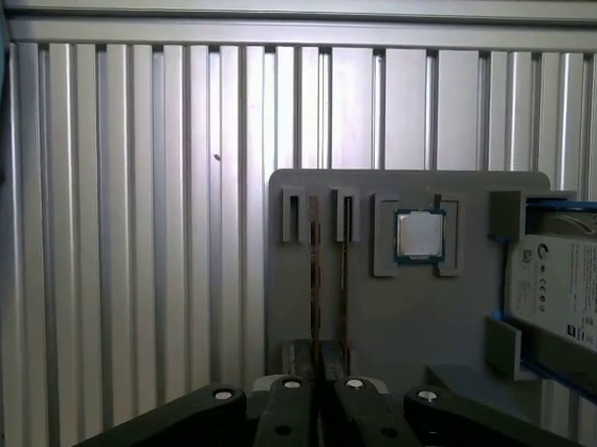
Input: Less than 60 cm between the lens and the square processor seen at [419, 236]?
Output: yes
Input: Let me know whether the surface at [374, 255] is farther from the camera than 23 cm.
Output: yes
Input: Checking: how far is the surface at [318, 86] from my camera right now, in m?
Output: 0.304 m
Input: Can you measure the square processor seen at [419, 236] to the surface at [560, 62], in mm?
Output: 171 mm
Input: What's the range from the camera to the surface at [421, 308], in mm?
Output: 309 mm
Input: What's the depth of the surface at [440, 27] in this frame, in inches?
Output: 12.1 in
